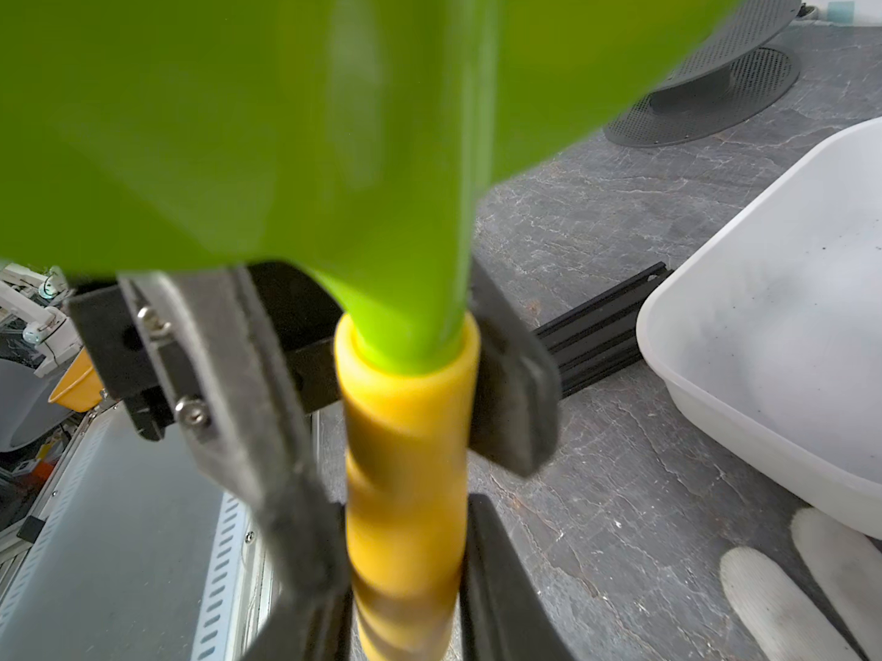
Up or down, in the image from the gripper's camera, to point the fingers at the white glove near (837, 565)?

down

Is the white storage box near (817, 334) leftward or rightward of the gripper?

right

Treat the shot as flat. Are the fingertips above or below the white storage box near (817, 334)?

below

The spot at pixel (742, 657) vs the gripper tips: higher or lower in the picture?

lower

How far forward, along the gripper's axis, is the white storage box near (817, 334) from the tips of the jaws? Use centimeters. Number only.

17

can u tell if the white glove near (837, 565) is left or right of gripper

right

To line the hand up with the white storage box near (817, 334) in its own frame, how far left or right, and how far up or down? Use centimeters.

right by 27 and down by 5

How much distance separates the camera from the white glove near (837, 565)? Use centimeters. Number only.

19

